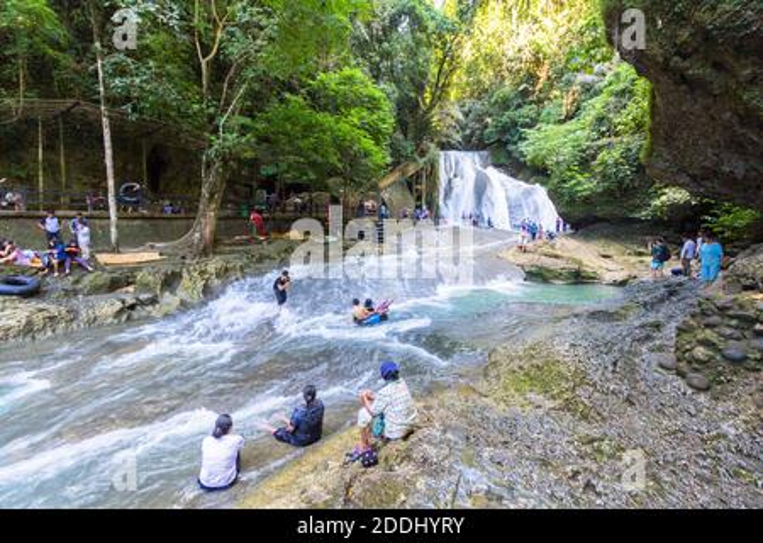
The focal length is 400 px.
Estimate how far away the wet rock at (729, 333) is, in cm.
512.1
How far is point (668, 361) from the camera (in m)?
5.785
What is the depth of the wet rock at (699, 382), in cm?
516.6
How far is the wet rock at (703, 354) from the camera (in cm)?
530.1
